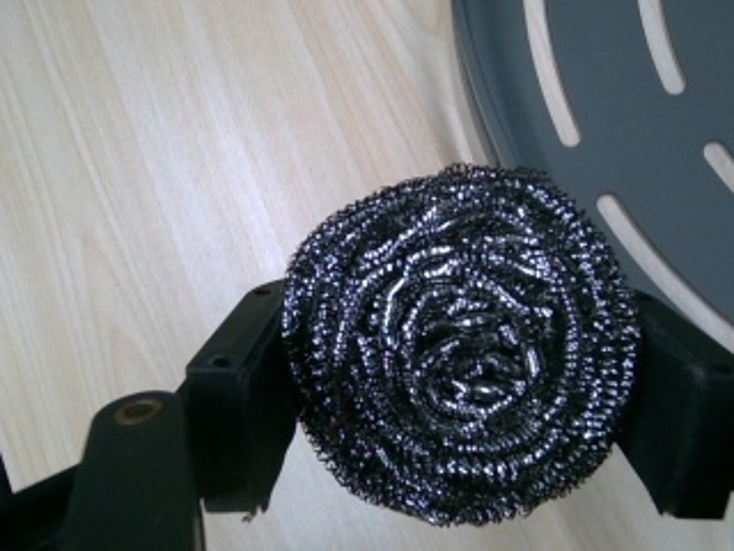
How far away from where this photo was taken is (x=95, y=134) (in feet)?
0.726

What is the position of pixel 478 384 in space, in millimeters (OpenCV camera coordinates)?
(14, 13, 61)

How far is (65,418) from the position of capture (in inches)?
8.50

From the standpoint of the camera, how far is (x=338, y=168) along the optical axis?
19.7 cm

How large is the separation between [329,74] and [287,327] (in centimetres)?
15.7

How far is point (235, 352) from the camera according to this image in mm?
69

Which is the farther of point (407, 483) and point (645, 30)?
point (645, 30)

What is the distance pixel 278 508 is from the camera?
19.4 centimetres

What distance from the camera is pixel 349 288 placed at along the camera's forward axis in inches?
2.53

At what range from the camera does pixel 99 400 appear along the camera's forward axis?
214 mm

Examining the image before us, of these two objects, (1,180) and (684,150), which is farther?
(1,180)

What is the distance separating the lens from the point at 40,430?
0.218 m

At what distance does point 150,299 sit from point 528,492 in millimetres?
184

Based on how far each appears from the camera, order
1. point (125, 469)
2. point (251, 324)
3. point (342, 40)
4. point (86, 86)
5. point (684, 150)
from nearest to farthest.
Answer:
1. point (125, 469)
2. point (251, 324)
3. point (684, 150)
4. point (342, 40)
5. point (86, 86)

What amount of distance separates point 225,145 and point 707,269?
0.617ft

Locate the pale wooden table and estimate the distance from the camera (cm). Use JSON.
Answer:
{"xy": [141, 148], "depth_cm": 21.6}

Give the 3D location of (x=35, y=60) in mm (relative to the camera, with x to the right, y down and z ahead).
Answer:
(-148, -96, 230)

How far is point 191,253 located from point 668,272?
0.597ft
